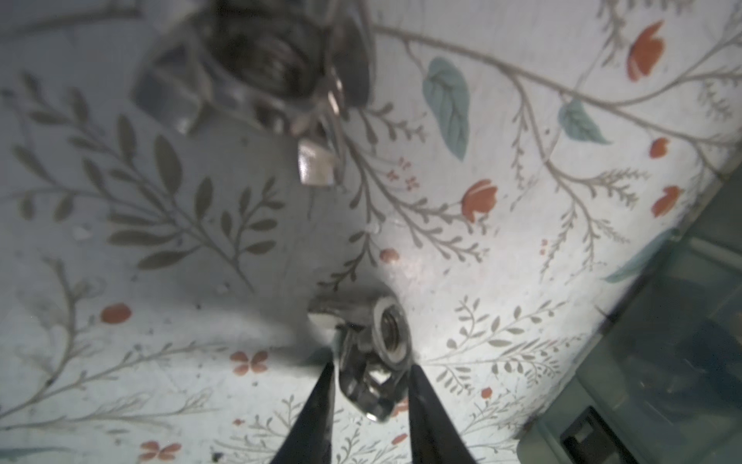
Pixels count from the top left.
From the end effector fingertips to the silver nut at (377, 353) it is 2.5 cm.
